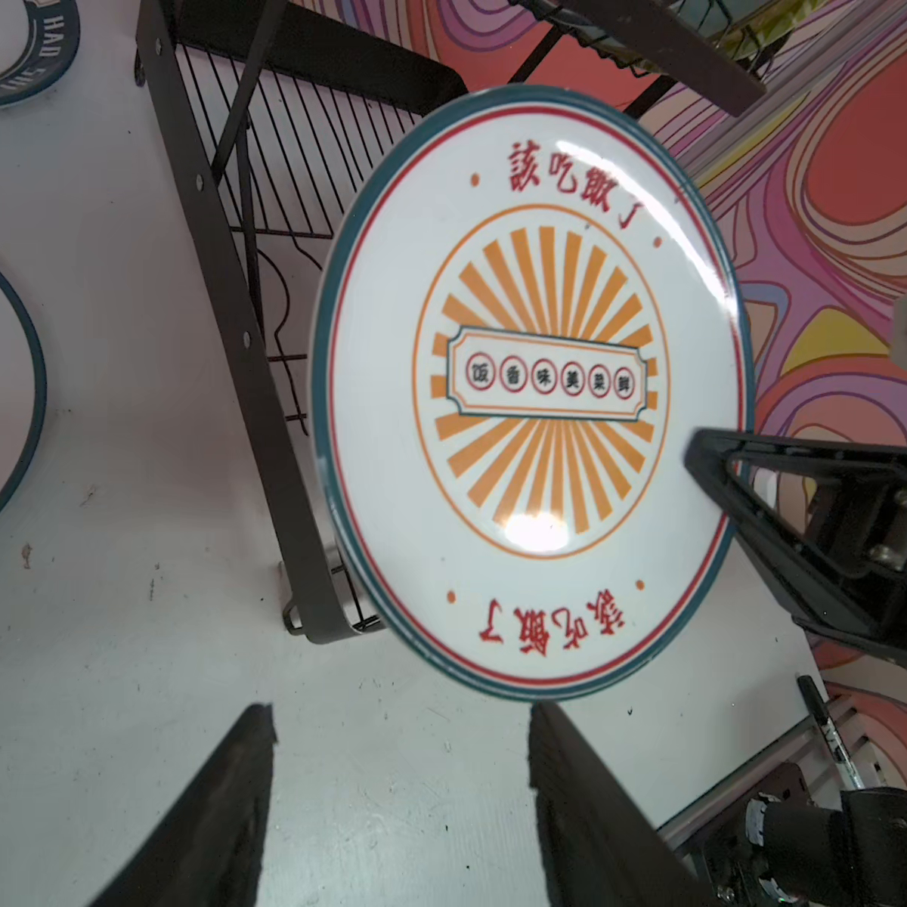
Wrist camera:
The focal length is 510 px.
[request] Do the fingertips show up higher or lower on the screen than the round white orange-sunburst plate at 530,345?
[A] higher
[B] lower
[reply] [B] lower
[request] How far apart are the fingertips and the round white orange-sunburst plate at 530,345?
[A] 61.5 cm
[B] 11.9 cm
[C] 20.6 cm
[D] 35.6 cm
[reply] [B] 11.9 cm
